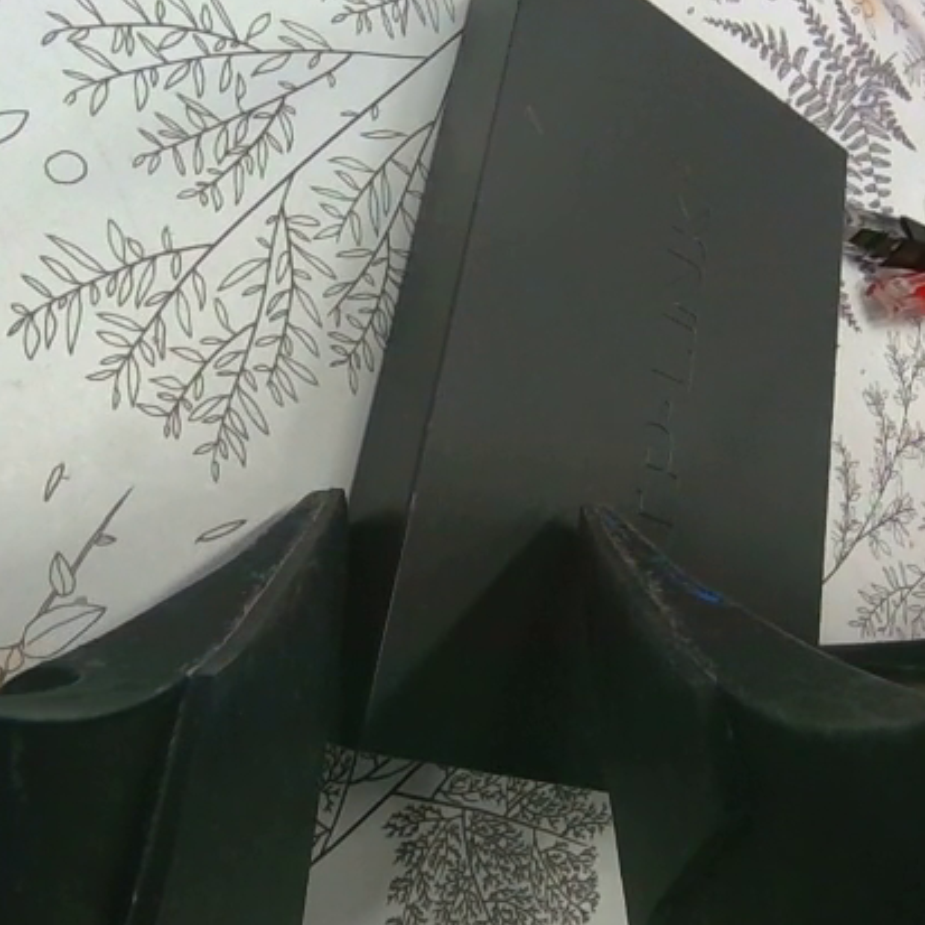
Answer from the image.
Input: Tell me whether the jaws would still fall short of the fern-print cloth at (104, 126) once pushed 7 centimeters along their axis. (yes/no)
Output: No.
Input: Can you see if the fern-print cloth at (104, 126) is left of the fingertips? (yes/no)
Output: Yes.
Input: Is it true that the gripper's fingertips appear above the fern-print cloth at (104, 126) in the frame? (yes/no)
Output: No.
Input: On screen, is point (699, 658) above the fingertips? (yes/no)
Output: No.
